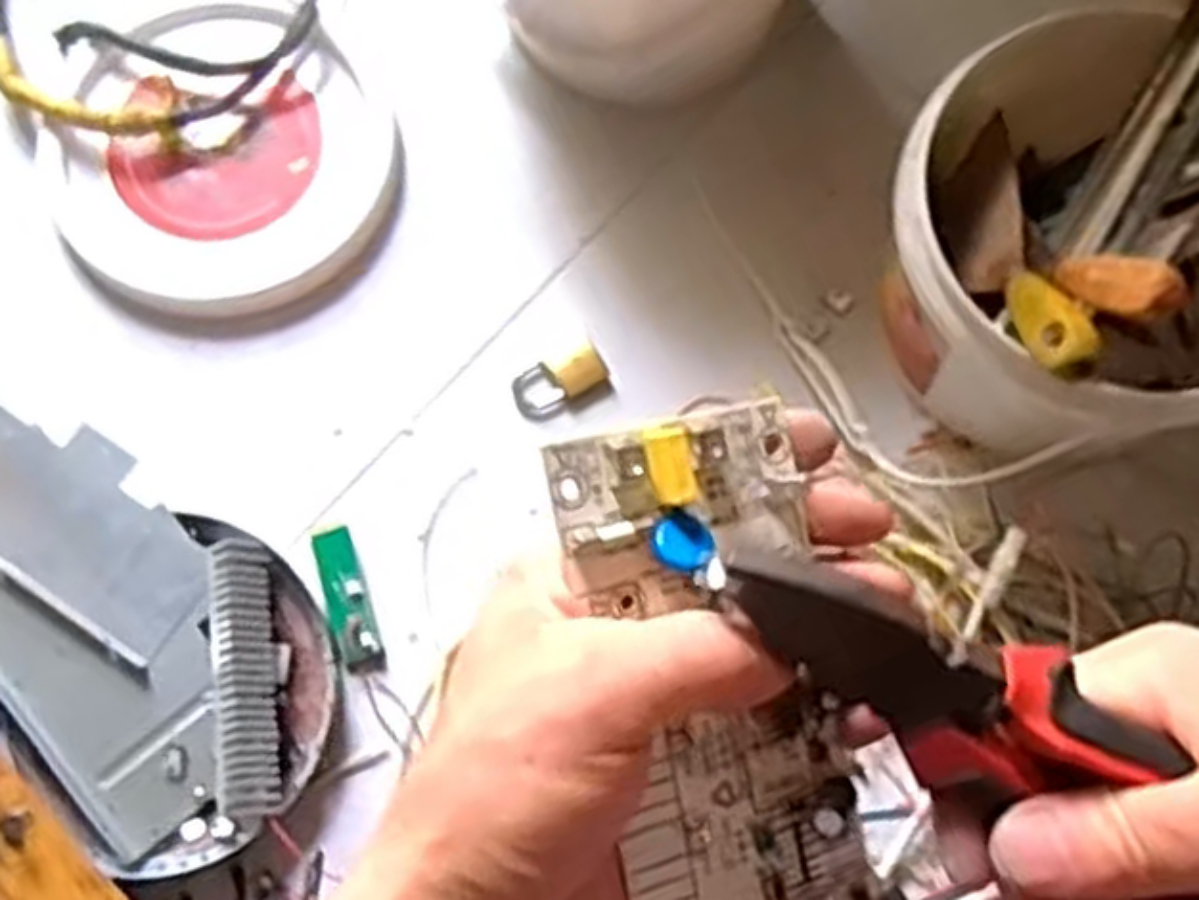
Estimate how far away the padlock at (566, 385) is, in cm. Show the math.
Edges: (515, 405), (603, 358)
True size ≈ 6.3 cm
Apparent size = √((603 − 515)² + (405 − 358)²) = 100 px
Focal length ≈ 1340 px
Depth = focal length × true size / apparent size = 1340 × 6.3 / 100 = 84.4 cm
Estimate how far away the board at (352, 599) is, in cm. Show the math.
Edges: (327, 528), (366, 674)
True size ≈ 9.0 cm
Apparent size = √((366 − 327)² + (674 − 528)²) = 151 px
Depth = focal length × true size / apparent size = 1340 × 9.0 / 151 = 79.9 cm
